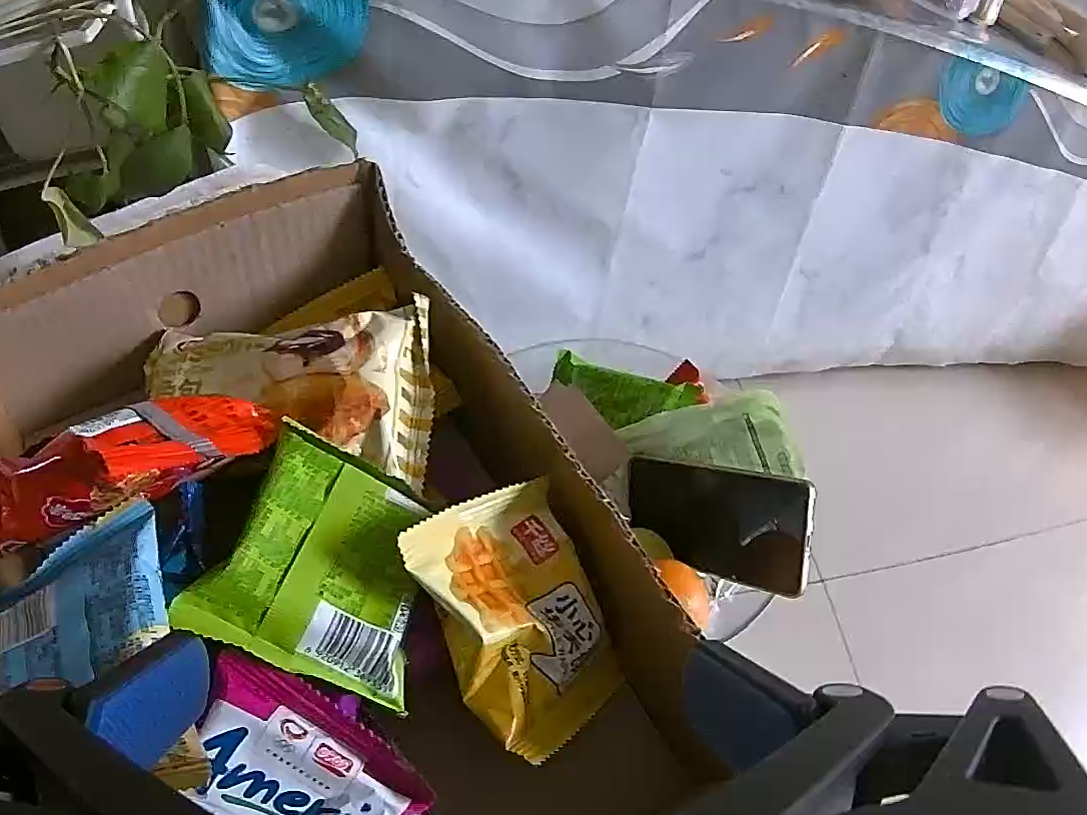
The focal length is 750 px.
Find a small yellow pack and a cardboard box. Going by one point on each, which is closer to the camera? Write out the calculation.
Small yellow pack: at (530, 650), depth ≈ 21.9 cm
Cardboard box: at (58, 342), depth ≈ 28.3 cm
Comparison: 21.9 < 28.3
Closer to the camera: small yellow pack
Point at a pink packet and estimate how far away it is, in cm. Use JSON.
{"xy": [297, 772], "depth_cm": 17.9}
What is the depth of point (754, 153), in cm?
51.3
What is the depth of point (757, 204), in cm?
55.5
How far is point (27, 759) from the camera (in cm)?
7.1
